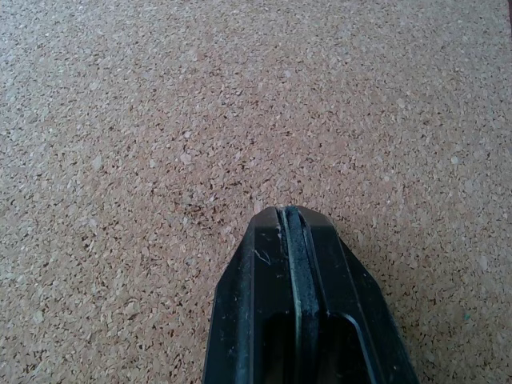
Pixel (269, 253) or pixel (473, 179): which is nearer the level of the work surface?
Pixel (473, 179) is lower.
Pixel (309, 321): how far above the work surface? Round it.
Its height is 0.04m.
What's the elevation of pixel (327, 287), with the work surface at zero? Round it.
It's 0.04m up.
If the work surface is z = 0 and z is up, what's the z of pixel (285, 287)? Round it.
It's 0.04m up.
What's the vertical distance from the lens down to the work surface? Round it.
The camera is at 0.10m.
